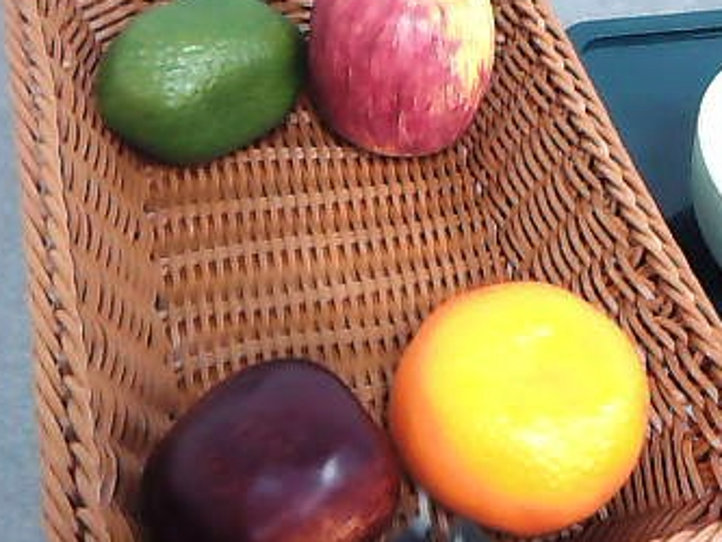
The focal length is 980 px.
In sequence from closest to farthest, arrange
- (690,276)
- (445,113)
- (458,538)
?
(458,538), (690,276), (445,113)

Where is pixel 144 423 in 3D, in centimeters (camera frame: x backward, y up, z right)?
(-29.9, -4.6, -6.4)

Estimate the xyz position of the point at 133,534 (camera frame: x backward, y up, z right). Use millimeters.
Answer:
(-265, -70, -60)

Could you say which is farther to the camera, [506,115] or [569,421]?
[506,115]

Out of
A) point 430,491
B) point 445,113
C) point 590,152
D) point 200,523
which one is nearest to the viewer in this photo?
point 200,523

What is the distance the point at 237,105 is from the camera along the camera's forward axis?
36.0cm

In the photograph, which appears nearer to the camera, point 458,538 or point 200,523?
point 458,538

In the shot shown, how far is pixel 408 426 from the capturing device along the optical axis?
279 mm

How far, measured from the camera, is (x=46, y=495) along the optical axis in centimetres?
25.0

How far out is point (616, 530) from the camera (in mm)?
291

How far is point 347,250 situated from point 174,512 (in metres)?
0.141

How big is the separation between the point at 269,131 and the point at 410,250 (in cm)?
8.0

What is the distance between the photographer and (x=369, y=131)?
14.63 inches

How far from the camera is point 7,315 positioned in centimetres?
35.4

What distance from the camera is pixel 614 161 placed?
13.33 inches

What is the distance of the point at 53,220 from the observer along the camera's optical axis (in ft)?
0.981

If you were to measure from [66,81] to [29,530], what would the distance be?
0.491ft

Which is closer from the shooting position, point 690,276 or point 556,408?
point 556,408

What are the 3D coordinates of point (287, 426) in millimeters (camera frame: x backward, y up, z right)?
(-256, -40, -19)

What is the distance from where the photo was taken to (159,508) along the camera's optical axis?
26.0 centimetres

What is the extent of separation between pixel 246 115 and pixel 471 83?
8.3cm

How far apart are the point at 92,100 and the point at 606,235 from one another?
0.620 ft

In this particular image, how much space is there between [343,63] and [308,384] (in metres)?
0.140
